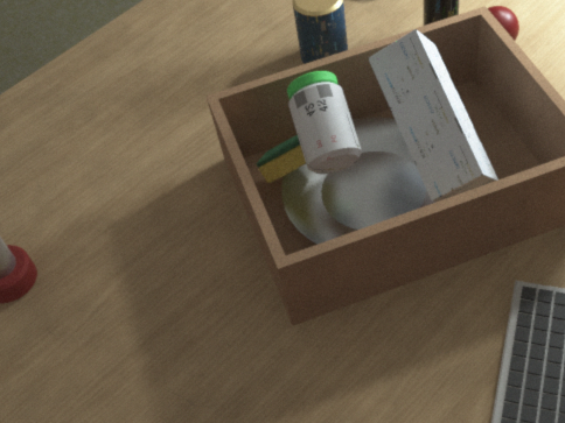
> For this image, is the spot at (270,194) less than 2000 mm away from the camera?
yes
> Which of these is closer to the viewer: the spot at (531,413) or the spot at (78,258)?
the spot at (531,413)
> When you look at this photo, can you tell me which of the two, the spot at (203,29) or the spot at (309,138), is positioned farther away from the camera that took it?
the spot at (203,29)
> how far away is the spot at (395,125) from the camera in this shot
1100 mm
